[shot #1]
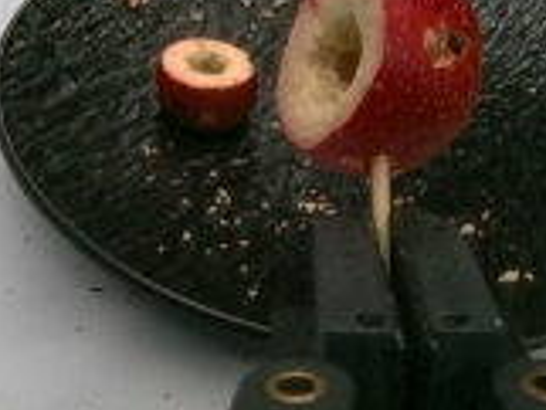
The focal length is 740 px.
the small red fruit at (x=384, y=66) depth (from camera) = 3 inches
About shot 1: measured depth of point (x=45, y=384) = 7 inches
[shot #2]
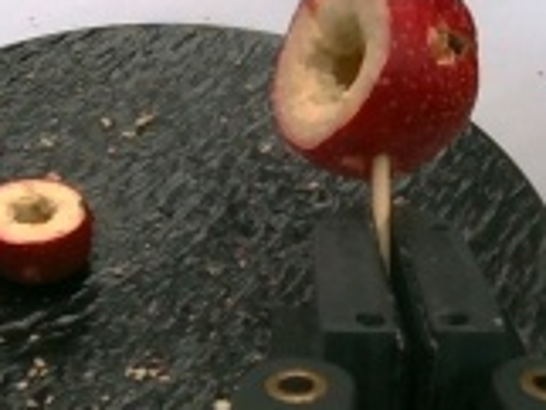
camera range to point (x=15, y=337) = 7 inches
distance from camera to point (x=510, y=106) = 12 inches
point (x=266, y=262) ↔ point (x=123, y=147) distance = 3 inches
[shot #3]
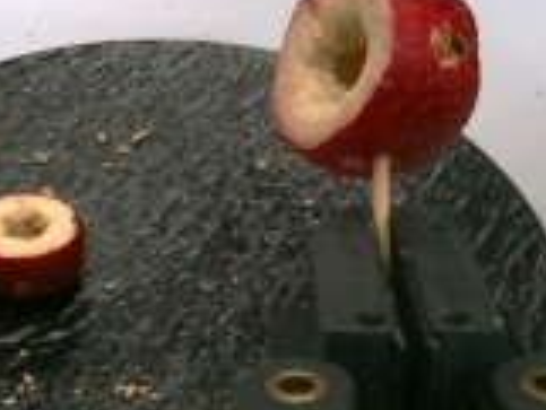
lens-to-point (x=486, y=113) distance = 13 inches
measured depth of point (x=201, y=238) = 9 inches
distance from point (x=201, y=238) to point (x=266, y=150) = 2 inches
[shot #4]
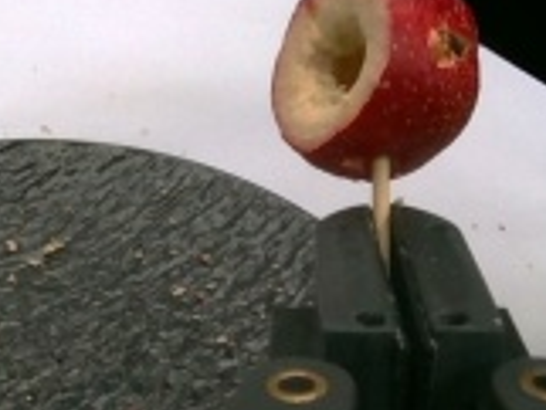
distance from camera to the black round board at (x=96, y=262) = 10 inches
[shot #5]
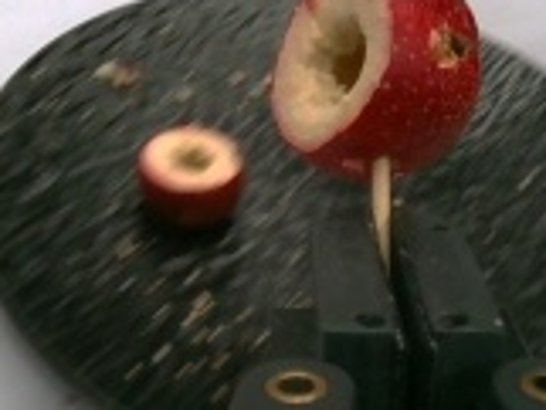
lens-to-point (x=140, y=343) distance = 7 inches
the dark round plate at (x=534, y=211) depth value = 9 inches
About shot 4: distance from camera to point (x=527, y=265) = 13 inches
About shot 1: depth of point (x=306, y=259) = 7 inches
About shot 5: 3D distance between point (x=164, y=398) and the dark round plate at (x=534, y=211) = 5 inches
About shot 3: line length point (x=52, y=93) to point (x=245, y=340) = 5 inches
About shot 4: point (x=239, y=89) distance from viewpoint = 15 inches
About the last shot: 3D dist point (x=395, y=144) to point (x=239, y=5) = 8 inches
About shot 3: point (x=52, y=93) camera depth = 10 inches
